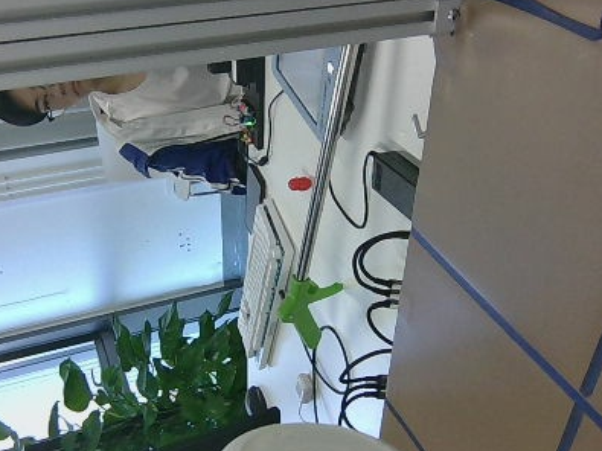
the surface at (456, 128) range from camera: 0.597 metres.
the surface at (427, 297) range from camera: 0.700 metres.
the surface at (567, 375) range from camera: 0.532 metres.
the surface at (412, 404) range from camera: 0.774 metres.
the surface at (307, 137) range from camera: 1.073 metres.
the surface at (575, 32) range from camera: 0.459 metres.
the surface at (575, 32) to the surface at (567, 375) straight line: 0.245 metres.
